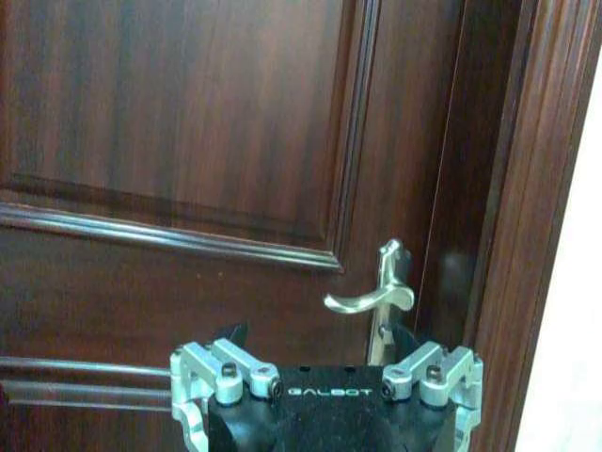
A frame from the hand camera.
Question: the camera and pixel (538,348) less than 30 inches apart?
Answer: Yes

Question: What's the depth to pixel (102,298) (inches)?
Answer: 14.6 inches

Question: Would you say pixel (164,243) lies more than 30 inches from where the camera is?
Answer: No

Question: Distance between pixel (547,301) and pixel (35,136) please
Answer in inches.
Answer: 23.7 inches

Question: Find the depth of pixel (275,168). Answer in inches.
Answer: 15.1 inches

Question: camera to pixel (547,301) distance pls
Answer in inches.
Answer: 14.0 inches

